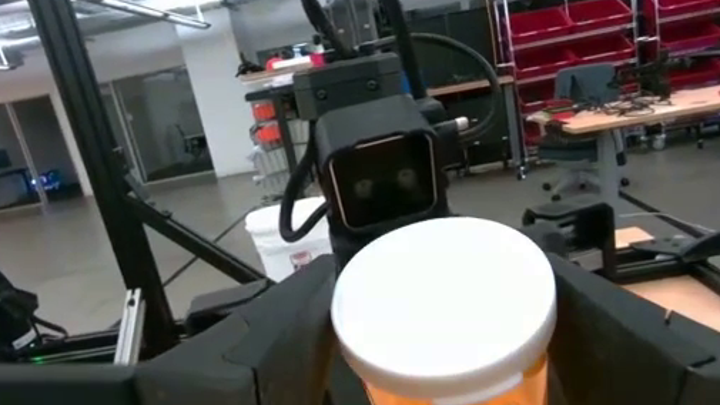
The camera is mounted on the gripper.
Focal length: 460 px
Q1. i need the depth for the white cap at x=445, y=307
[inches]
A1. around 3.4 inches

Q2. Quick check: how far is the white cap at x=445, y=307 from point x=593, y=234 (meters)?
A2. around 0.135 meters

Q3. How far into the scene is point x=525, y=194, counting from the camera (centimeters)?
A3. around 360.2 centimeters

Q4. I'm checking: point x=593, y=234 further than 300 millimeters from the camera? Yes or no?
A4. no

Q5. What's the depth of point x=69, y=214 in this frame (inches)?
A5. around 212.7 inches

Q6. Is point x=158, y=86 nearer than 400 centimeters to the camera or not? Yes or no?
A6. no

